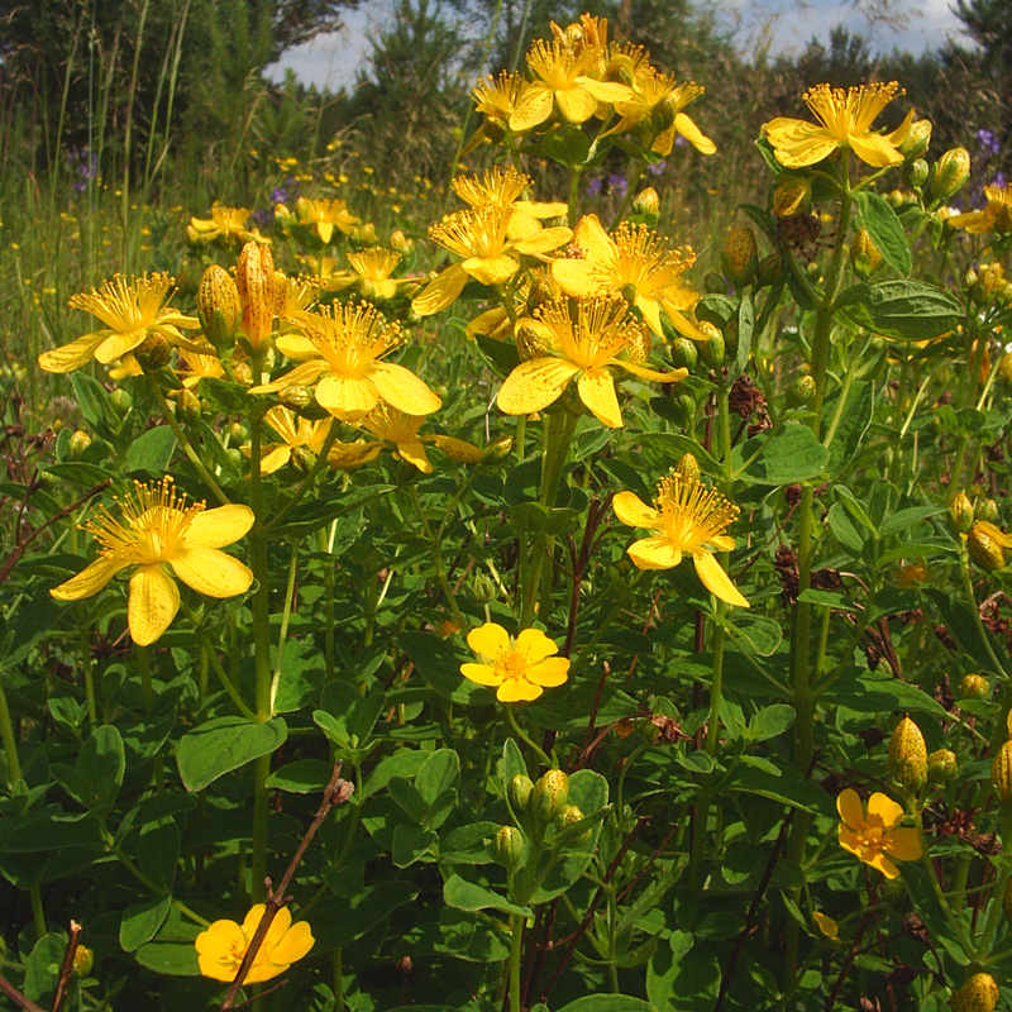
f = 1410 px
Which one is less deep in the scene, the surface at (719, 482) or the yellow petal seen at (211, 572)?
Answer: the yellow petal seen at (211, 572)
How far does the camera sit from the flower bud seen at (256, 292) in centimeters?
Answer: 18.6 cm
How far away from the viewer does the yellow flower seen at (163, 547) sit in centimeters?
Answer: 18.0 cm
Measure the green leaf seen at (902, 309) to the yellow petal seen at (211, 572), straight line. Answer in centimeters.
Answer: 10.0 cm
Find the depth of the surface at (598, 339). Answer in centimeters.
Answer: 18.8 cm
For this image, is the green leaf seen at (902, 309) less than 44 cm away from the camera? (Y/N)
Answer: Y
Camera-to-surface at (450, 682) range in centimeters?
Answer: 19.4 cm
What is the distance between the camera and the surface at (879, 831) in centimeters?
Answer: 19.0 cm
